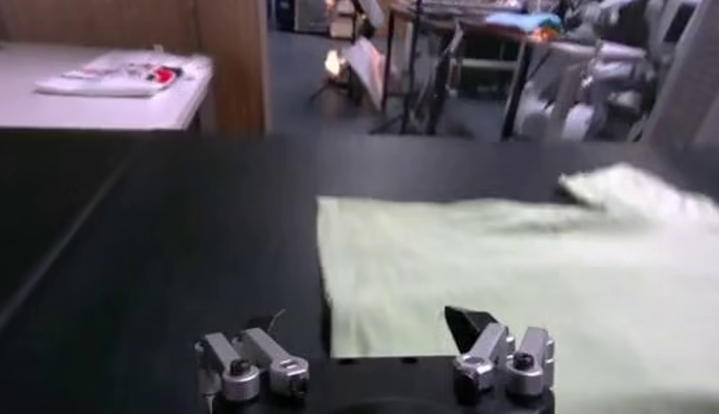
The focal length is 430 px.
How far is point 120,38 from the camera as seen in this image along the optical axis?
1.23 meters

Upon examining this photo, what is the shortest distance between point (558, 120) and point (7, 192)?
1.88m

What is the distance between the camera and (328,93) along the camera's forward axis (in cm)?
364.0

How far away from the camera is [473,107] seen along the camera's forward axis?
3588mm

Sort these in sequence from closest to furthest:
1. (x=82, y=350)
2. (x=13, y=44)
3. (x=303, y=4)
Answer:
(x=82, y=350) < (x=13, y=44) < (x=303, y=4)

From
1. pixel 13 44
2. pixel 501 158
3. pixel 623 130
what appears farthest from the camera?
pixel 623 130

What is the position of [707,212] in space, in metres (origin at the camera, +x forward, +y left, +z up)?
(0.531, -0.430, -0.007)

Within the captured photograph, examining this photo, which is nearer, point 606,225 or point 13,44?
point 606,225

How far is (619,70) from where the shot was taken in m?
2.05

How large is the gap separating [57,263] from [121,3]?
1114 mm

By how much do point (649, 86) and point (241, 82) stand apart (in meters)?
1.44

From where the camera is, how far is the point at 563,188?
57.2 cm

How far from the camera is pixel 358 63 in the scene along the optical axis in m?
3.17

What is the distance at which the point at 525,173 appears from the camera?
0.60 metres

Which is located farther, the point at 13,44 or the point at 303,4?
the point at 303,4

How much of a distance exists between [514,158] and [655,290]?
0.30m

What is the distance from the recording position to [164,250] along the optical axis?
0.38m

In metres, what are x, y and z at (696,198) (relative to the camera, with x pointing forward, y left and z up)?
(0.568, -0.445, 0.011)

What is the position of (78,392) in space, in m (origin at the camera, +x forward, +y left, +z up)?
(0.256, 0.174, -0.114)

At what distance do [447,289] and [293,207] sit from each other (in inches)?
7.62

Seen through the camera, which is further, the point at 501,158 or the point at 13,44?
the point at 13,44

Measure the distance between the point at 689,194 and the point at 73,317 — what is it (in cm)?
72.6

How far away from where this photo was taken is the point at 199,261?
37.7cm
